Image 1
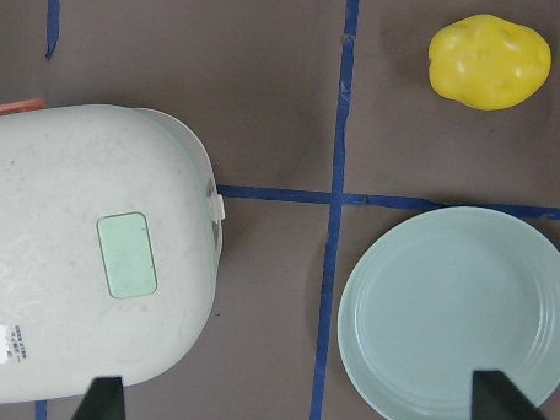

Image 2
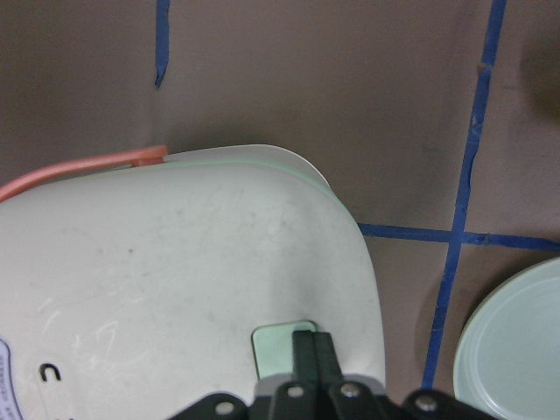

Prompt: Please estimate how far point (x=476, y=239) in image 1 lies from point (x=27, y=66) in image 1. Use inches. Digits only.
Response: 15.7

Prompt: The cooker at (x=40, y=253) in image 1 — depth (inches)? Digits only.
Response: 11.7

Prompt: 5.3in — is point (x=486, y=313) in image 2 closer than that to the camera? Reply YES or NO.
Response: NO

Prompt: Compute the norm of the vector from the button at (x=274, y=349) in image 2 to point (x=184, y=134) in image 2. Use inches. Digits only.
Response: 8.3

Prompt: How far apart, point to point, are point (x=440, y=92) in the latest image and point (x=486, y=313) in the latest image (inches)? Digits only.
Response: 7.1

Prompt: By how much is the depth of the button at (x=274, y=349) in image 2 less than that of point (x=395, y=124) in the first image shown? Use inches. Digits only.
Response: 12.5

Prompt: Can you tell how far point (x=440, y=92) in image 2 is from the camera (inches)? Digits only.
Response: 11.9

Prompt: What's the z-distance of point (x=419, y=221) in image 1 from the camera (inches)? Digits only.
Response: 18.5

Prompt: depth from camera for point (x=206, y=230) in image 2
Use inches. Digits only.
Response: 5.7

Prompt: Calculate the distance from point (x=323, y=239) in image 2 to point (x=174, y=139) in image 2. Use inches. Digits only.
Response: 8.2

